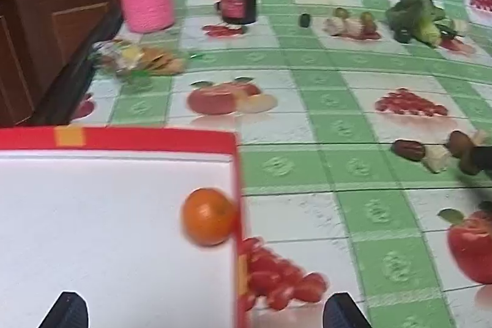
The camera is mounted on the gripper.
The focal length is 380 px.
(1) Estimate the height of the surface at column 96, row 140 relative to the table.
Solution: approximately 26 millimetres
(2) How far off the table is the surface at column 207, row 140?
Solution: approximately 24 millimetres
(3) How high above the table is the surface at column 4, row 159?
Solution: approximately 17 millimetres
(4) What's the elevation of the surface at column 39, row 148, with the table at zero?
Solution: approximately 23 millimetres
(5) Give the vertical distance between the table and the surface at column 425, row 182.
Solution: approximately 0 millimetres
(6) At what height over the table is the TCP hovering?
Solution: approximately 81 millimetres
